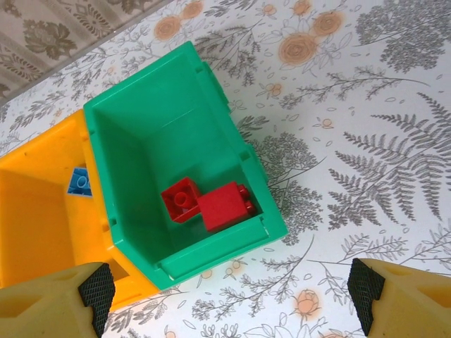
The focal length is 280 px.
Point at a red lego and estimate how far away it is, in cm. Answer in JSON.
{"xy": [226, 207], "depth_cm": 23.4}
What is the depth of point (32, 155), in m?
0.275
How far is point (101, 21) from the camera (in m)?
0.395
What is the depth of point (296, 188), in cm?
25.5
